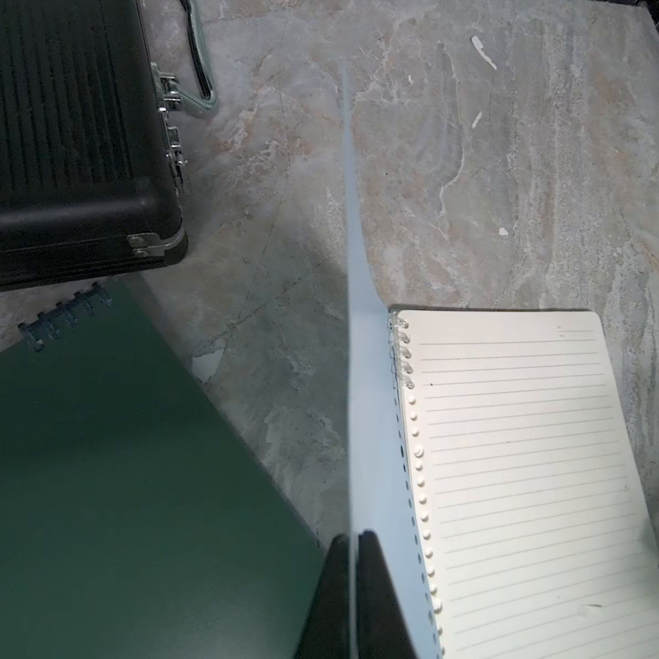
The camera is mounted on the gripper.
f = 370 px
[INFO] the black case at (7, 156) vertical offset from gripper line, end-effector frame (cm): 8.0 up
[INFO] the beige notebook at (539, 550) vertical offset from gripper line, end-effector frame (cm): 13.8 down
[INFO] the dark green notebook at (62, 515) from gripper fingertips (cm): 17.0
